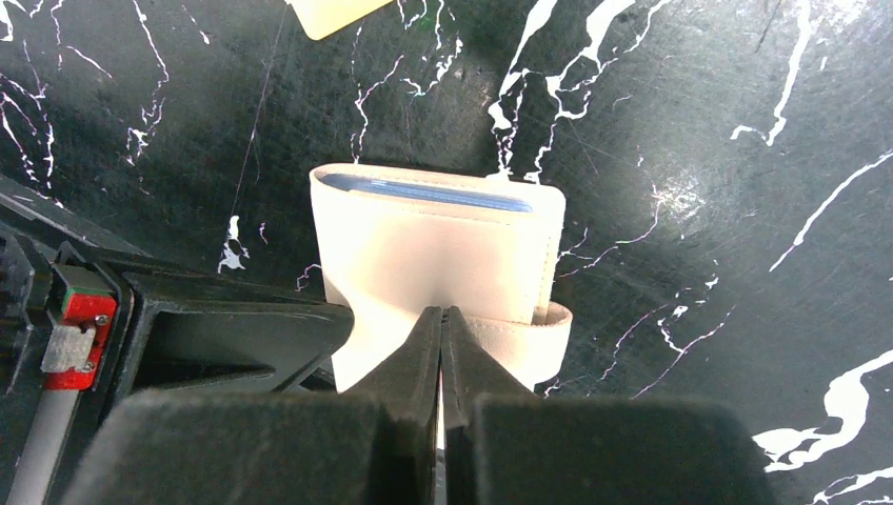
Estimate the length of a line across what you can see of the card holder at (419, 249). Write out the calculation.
Real size ≈ 8.1 cm
Edge pixels: (323, 277), (553, 275)
Size in the image = √((553 − 323)² + (277 − 275)²) = 230 px
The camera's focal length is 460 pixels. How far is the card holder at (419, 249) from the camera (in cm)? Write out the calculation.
Distance = focal length × real size ÷ size in the image = 460 × 8.1 ÷ 230 = 16.2 cm
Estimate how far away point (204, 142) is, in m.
0.158
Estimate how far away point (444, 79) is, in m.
0.128
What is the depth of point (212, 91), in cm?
14.7
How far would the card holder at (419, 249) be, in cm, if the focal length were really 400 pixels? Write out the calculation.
Distance = focal length × real size ÷ size in the image = 400 × 8.1 ÷ 230 = 14.1 cm
